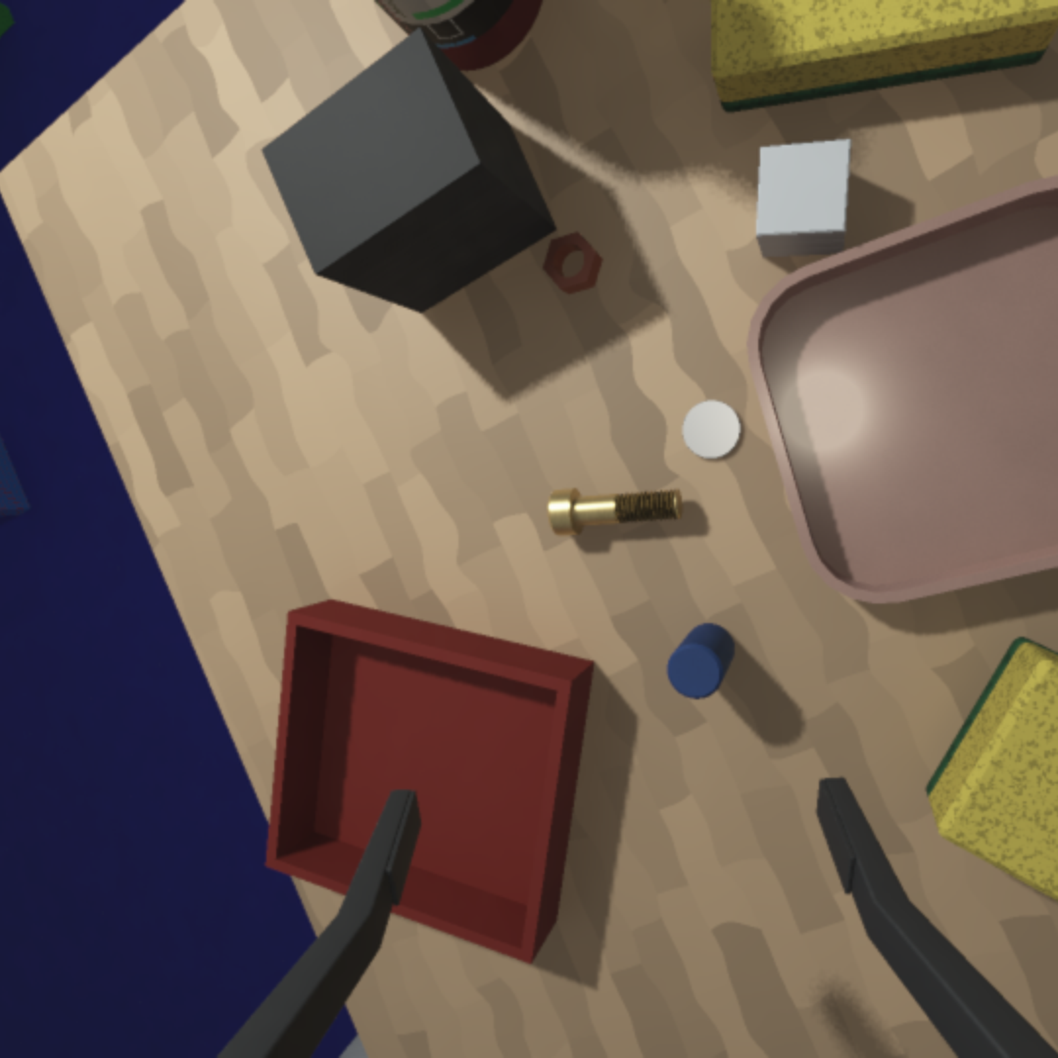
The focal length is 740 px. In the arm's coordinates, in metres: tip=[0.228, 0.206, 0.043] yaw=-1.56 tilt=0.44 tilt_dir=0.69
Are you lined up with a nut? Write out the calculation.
Nut: at (561, 253)
Spot straight below the gripper: (698, 669)
Error right in the picture ~ -0.042 m
Error up in the picture ~ 0.137 m
Picture right, in the arm's axes = (cos(yaw), sin(yaw)) = (cos(-1.56), sin(-1.56)) = (0.011, -1.000)
Picture up, in the arm's axes = (-sin(yaw), cos(yaw)) = (1.000, 0.011)
Move = error right * picture right + error up * picture up = -0.042 * (0.011, -1.000) + 0.137 * (1.000, 0.011) = (0.137, 0.044) m
Target = tip + move = (0.228, 0.206) + (0.137, 0.044) = (0.365, 0.250) m
Length of the move = sqrt(0.137**2 + 0.044**2) = 0.144 m
Lined up (within 0.02 m)? 0.144 >= 0.02, so no
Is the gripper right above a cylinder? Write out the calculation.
Cylinder: at (702, 661)
Spot straight below the gripper: (698, 669)
Error right in the picture ~ 0.006 m
Error up in the picture ~ 0.011 m
Picture right, in the arm's axes = (cos(yaw), sin(yaw)) = (cos(-1.56), sin(-1.56)) = (0.011, -1.000)
Picture up, in the arm's axes = (-sin(yaw), cos(yaw)) = (1.000, 0.011)
Move = error right * picture right + error up * picture up = 0.006 * (0.011, -1.000) + 0.011 * (1.000, 0.011) = (0.011, -0.006) m
Target = tip + move = (0.228, 0.206) + (0.011, -0.006) = (0.239, 0.200) m
Length of the move = sqrt(0.011**2 + (-0.006)**2) = 0.013 m
Lined up (within 0.02 m)? 0.013 < 0.02, so yes
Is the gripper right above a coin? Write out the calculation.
Coin: at (712, 430)
Spot straight below the gripper: (698, 669)
Error right in the picture ~ 0.007 m
Error up in the picture ~ 0.078 m
Picture right, in the arm's axes = (cos(yaw), sin(yaw)) = (cos(-1.56), sin(-1.56)) = (0.011, -1.000)
Picture up, in the arm's axes = (-sin(yaw), cos(yaw)) = (1.000, 0.011)
Move = error right * picture right + error up * picture up = 0.007 * (0.011, -1.000) + 0.078 * (1.000, 0.011) = (0.078, -0.006) m
Target = tip + move = (0.228, 0.206) + (0.078, -0.006) = (0.306, 0.200) m
Length of the move = sqrt(0.078**2 + (-0.006)**2) = 0.078 m
Lined up (within 0.02 m)? 0.078 >= 0.02, so no
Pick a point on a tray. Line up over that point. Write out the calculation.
Tray: at (435, 749)
Spot straight below the gripper: (698, 669)
Error right in the picture ~ -0.098 m
Error up in the picture ~ -0.035 m
Picture right, in the arm's axes = (cos(yaw), sin(yaw)) = (cos(-1.56), sin(-1.56)) = (0.011, -1.000)
Picture up, in the arm's axes = (-sin(yaw), cos(yaw)) = (1.000, 0.011)
Move = error right * picture right + error up * picture up = -0.098 * (0.011, -1.000) + (-0.035) * (1.000, 0.011) = (-0.036, 0.098) m
Target = tip + move = (0.228, 0.206) + (-0.036, 0.098) = (0.192, 0.304) m
Length of the move = sqrt((-0.036)**2 + 0.098**2) = 0.104 m
Lined up to begin with (within 0.02 m)? 0.104 >= 0.02, so no
